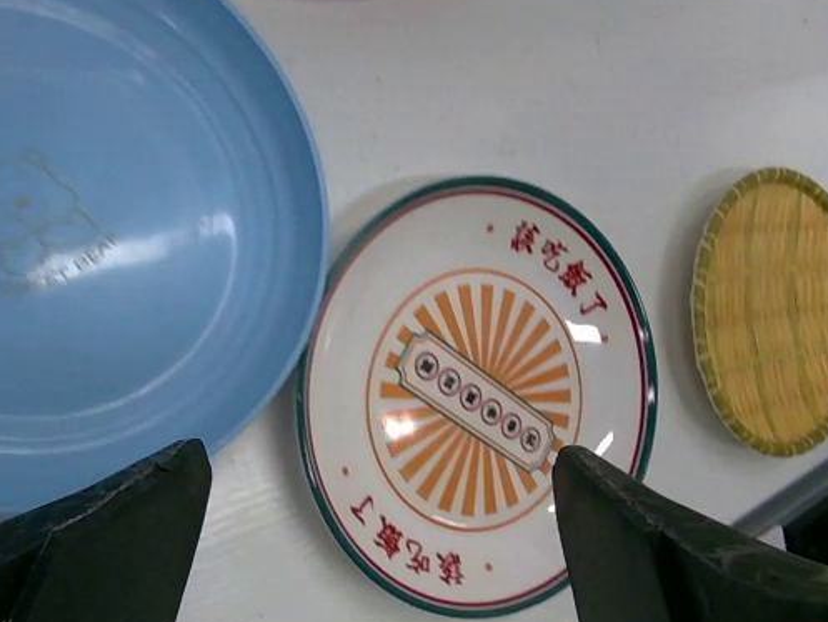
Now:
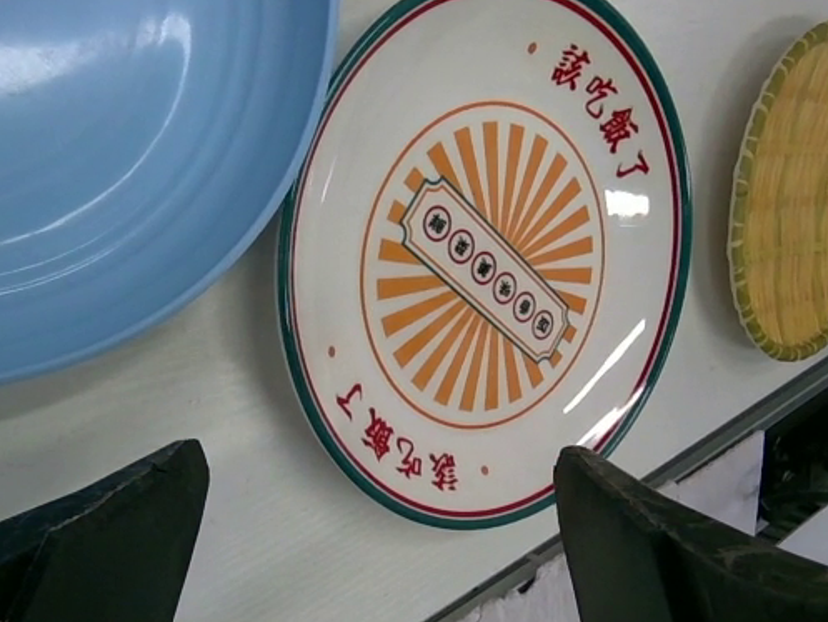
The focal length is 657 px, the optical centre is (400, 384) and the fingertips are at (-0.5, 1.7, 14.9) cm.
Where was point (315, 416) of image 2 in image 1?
[332, 522]
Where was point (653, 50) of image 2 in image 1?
[592, 218]
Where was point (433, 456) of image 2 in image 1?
[440, 555]
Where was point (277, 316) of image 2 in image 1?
[298, 445]
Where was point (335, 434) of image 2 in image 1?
[351, 537]
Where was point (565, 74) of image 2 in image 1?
[521, 243]
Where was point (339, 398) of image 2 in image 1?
[353, 508]
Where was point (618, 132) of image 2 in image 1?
[575, 280]
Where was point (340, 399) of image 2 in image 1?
[354, 509]
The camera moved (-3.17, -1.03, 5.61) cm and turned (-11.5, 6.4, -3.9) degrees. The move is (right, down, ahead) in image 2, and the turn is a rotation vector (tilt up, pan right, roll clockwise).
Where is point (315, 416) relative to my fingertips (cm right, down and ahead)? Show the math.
Match in image 1: (332, 522)
Lens distortion: small
With the camera's turn undone = (332, 522) rotated by (11.5, -6.4, 3.9) degrees = (254, 382)
Disparity in x = 254 - 315 = -61 px
Pixels from centre = 254 - 400 = -146 px
Depth = (focal length * move right - pixels from centre * move ahead) / disparity = (657 * (-3.17) - (-146) * 5.61) / (-61) = (-2082.69 - (-819.06)) / (-61) = -1263.63 / (-61) = 20.7 cm
Right of the camera = (x - centre x) * depth / focal length = (315 - 400) * 20.7 / 657 = -2.7 cm
Down from the camera = (y - centre y) * depth / focal length = (416 - 384) * 20.7 / 657 = 1.0 cm
Offset = (right, down, depth) - fingertips = (-2.7, 1.0, 20.7) - (-0.5, 1.7, 14.9) = (-2.2, -0.7, 5.8) cm
If I closed now, would that point be between the fingertips? no
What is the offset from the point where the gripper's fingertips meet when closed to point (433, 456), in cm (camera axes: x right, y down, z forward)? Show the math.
Match in image 1: (440, 555)
Lens distortion: small
With the camera's turn undone = (440, 555) rotated by (11.5, -6.4, 3.9) degrees = (359, 419)
Disparity in x = 359 - 433 = -74 px
Pixels from centre = 359 - 400 = -41 px
Depth = (focal length * move right - pixels from centre * move ahead) / disparity = (657 * (-3.17) - (-41) * 5.61) / (-74) = (-2082.69 - (-230.01)) / (-74) = -1852.68 / (-74) = 25.0 cm
Right of the camera = (x - centre x) * depth / focal length = (433 - 400) * 25.0 / 657 = 1.3 cm
Down from the camera = (y - centre y) * depth / focal length = (456 - 384) * 25.0 / 657 = 2.7 cm
Offset = (right, down, depth) - fingertips = (1.3, 2.7, 25.0) - (-0.5, 1.7, 14.9) = (1.8, 1.0, 10.1) cm
If I closed now, would that point be between the fingertips? no
